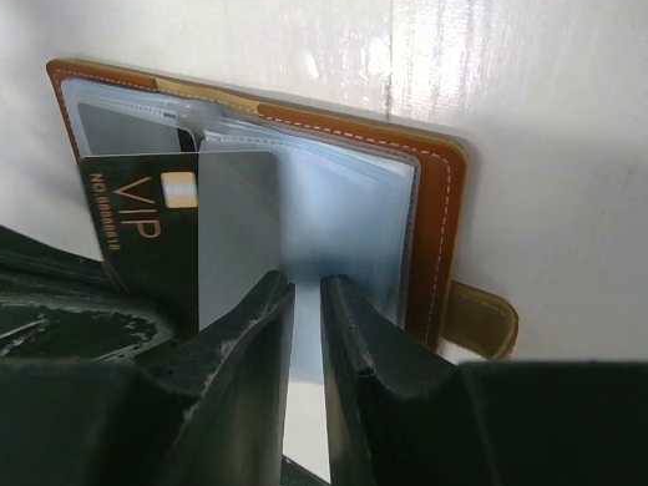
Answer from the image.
### how much farther is the plain grey card at (238, 238) compared to the spot at (452, 30)
(Unit: centimeters)
5.0 cm

### how much farther is the black card marked VIP at (145, 231) compared to the spot at (543, 298)
(Unit: centimeters)
2.6 cm

### how much farther is the spot at (96, 334) compared to the spot at (340, 97)
(Unit: centimeters)
3.5 cm

